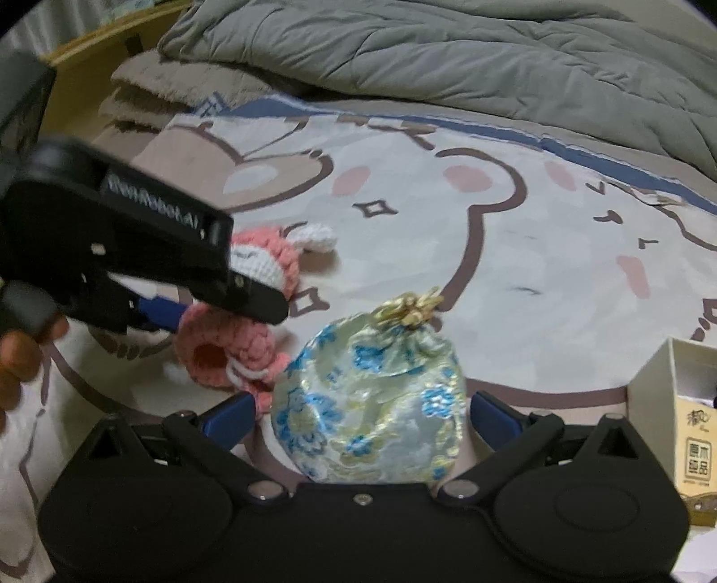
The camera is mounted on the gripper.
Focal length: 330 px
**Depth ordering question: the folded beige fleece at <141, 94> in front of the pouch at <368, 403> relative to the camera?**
no

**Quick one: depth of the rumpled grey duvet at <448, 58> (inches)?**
15.8 in

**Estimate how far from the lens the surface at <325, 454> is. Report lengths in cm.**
12.5 cm

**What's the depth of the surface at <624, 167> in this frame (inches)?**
11.9 in

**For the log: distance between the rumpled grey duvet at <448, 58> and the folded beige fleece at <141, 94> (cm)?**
61.6 cm

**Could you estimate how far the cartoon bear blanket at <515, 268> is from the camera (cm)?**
21.1 cm

